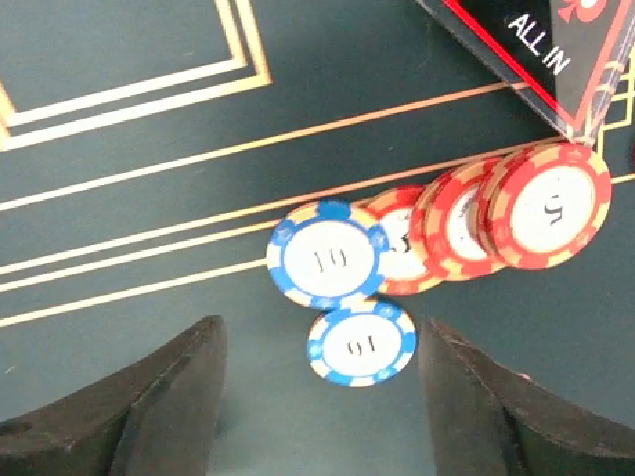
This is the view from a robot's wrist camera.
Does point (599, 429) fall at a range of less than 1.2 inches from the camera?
no
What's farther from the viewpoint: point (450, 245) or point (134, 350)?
point (134, 350)
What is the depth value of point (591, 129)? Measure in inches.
6.1 inches
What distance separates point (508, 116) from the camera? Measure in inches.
6.3 inches
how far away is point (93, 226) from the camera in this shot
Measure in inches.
6.7 inches
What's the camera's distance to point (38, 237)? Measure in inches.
6.7 inches
